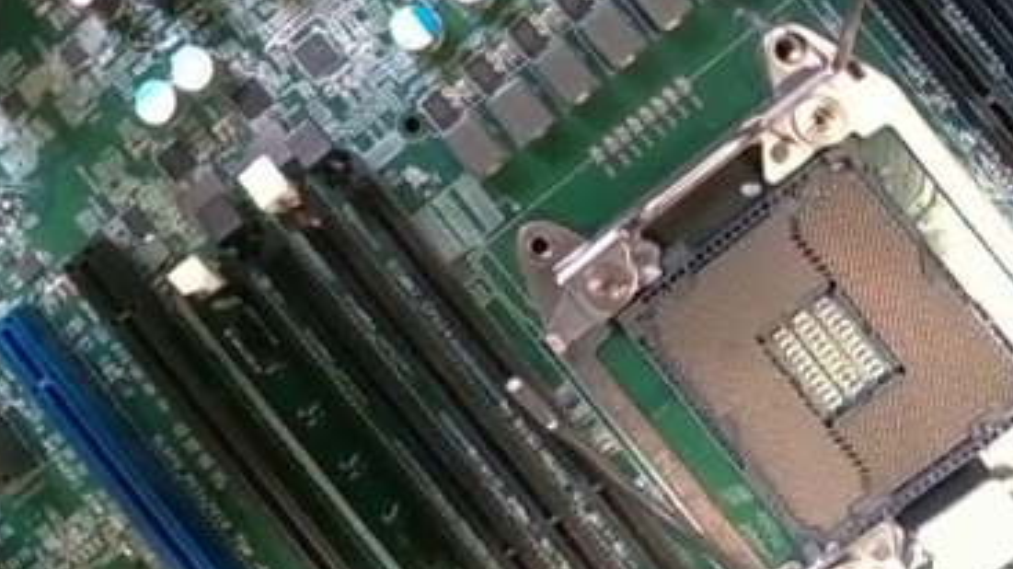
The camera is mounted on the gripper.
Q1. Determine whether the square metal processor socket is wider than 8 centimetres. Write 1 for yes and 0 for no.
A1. 0

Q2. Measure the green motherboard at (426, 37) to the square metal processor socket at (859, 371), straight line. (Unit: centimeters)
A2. roughly 9.9 centimetres

